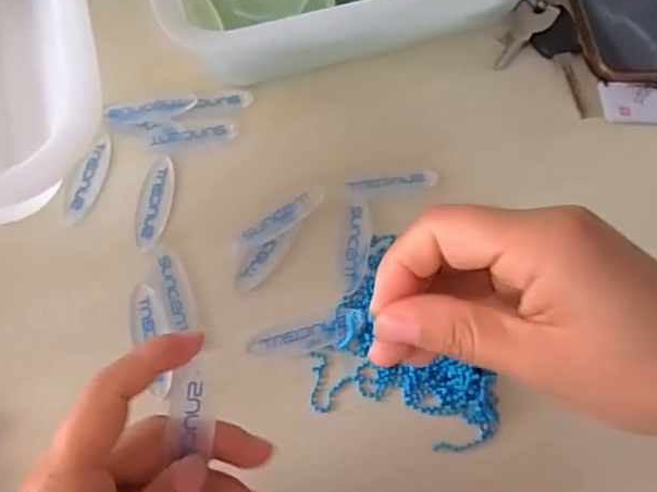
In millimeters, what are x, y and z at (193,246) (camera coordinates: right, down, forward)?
(-72, 0, 314)

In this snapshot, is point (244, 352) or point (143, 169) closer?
point (244, 352)

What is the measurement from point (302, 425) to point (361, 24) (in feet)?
0.726

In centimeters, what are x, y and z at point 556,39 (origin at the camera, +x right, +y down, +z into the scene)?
(14.0, -12.9, 38.5)

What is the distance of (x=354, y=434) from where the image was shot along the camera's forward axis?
0.282 meters

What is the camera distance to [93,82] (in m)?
0.261

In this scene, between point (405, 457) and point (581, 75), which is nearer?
point (405, 457)

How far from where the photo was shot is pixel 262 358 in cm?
28.9

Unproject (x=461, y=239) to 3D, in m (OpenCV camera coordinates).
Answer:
(0.041, -0.002, 0.194)

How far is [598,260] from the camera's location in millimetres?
184

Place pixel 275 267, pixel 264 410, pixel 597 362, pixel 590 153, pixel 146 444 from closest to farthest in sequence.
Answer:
pixel 597 362, pixel 146 444, pixel 264 410, pixel 275 267, pixel 590 153

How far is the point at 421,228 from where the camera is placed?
0.657 feet

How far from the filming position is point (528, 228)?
18.7cm

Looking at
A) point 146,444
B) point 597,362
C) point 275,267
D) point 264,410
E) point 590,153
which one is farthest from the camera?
point 590,153

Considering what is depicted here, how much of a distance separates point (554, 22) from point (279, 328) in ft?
0.854

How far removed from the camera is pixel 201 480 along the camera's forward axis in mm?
225

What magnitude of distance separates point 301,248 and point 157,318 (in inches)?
3.20

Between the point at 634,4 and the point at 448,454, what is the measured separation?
1.628ft

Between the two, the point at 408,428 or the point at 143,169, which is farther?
the point at 143,169

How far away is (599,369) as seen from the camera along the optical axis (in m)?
0.185

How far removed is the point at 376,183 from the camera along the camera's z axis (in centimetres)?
33.6

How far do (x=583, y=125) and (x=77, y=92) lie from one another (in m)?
0.283
